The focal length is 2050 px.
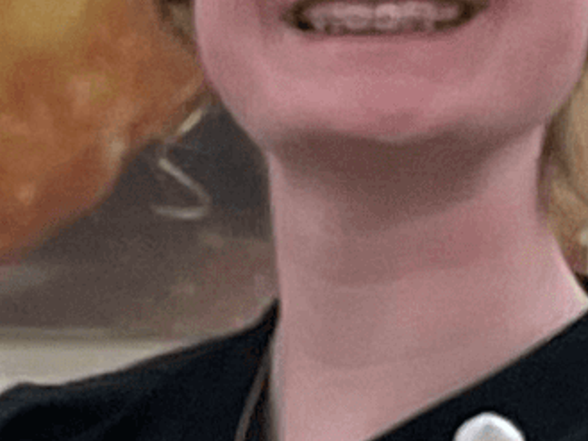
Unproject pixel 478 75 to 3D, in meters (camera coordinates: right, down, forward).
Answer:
(0.06, -0.04, 0.62)

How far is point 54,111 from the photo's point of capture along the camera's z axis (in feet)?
4.19

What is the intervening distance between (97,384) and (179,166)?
0.56 metres

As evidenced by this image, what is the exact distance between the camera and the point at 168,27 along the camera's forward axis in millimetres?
768

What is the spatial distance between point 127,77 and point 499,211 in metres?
0.65

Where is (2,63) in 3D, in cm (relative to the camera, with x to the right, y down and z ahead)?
(-18, -10, 127)

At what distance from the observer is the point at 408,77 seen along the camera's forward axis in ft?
2.02

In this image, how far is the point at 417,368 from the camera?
0.67 metres

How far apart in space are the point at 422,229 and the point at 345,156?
0.13 feet

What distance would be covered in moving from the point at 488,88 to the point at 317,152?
57mm

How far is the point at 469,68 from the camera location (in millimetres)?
618

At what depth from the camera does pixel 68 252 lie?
1.31 meters

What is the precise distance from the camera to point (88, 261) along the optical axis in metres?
1.31

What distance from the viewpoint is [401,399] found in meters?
0.67

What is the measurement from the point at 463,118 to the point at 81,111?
687mm

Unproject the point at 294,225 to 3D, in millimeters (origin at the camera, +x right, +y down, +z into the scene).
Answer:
(0, 2, 671)

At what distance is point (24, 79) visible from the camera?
127cm
